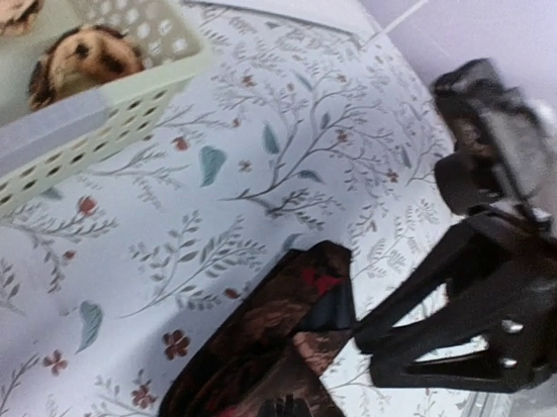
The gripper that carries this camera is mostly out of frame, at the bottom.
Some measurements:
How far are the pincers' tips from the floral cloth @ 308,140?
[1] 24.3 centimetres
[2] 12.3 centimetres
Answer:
1
